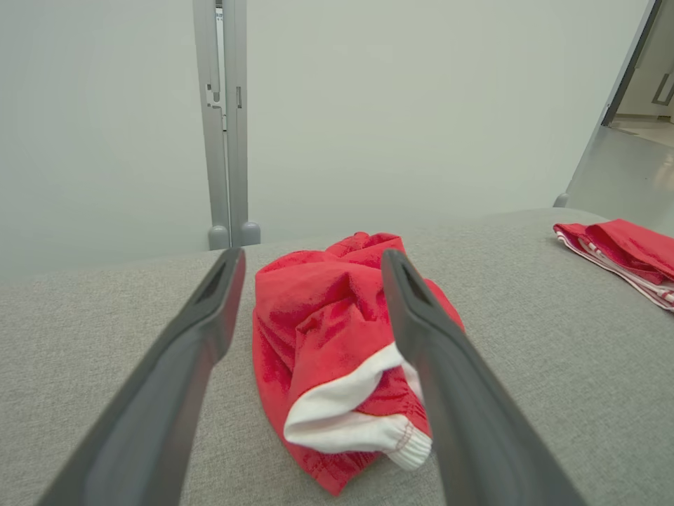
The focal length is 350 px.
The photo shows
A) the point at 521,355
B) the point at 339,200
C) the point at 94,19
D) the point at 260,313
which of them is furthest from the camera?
the point at 339,200

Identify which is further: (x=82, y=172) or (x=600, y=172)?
(x=600, y=172)

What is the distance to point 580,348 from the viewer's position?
311mm

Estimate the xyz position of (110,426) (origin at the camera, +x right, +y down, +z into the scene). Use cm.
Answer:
(-3.7, 2.9, 5.3)

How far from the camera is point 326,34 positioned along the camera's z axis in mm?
566

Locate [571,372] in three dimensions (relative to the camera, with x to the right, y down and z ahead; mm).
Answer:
(182, 93, 286)

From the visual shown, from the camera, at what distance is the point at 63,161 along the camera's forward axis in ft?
1.622

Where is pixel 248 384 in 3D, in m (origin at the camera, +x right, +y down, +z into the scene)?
(-0.061, 0.090, 0.233)

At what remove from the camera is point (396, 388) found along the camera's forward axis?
6.60 inches

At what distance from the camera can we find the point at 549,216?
58.7 cm

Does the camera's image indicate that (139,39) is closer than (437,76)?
Yes

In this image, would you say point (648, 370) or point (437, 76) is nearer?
point (648, 370)

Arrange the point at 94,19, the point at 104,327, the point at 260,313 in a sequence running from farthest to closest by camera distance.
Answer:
the point at 94,19 → the point at 104,327 → the point at 260,313

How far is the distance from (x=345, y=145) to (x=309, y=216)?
0.551 ft

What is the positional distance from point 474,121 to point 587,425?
695mm

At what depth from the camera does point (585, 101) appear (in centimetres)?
89.9

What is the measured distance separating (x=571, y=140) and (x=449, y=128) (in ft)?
1.380

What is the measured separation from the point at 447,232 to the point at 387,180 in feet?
1.086

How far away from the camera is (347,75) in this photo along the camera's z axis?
617 mm

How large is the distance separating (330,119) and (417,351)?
63.0 cm

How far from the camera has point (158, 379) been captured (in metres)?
0.062

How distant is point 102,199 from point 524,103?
3.005 ft

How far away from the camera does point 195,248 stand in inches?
26.37
